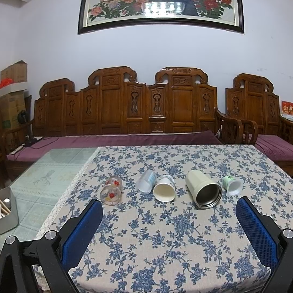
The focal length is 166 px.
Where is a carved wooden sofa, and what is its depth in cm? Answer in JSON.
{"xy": [127, 109], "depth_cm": 156.5}
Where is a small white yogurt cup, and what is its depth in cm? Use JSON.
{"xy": [233, 185], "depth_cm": 54.5}
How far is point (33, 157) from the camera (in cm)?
102.3
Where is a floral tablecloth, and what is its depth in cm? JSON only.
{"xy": [170, 239], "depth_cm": 38.4}
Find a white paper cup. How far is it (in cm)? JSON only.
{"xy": [165, 188], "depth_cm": 51.8}
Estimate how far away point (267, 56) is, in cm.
144.3
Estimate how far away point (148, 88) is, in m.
1.534
